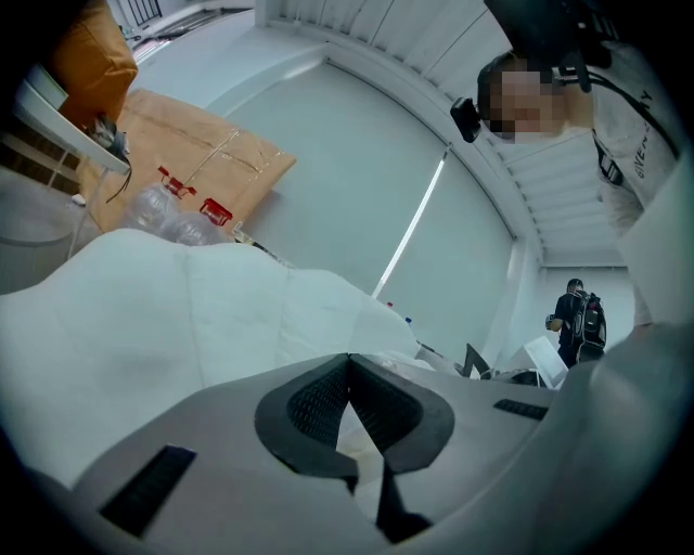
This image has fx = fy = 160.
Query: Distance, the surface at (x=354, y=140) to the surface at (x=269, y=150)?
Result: 803 mm
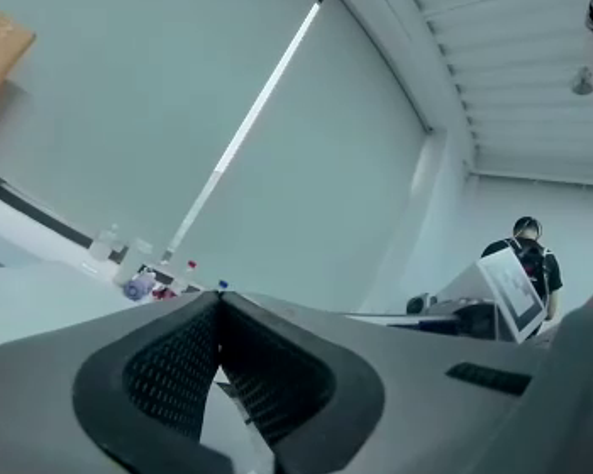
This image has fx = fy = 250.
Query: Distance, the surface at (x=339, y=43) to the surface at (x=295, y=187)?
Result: 1123 mm
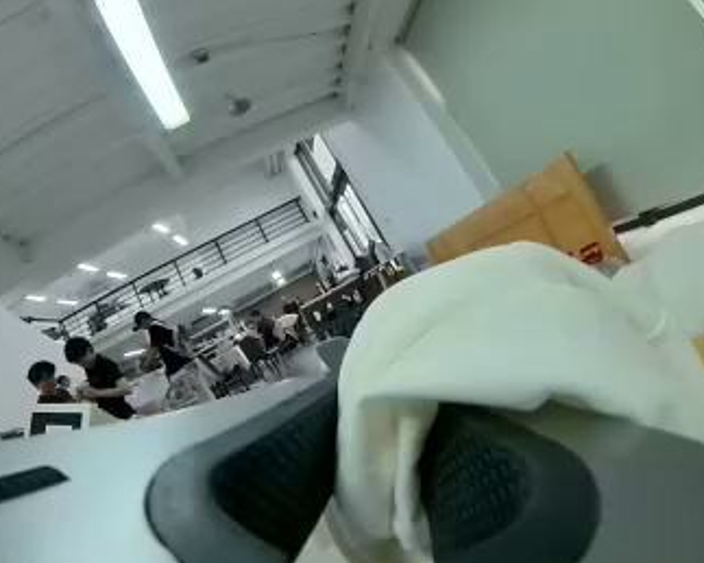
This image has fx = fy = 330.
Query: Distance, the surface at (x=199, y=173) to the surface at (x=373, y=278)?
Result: 2288 mm
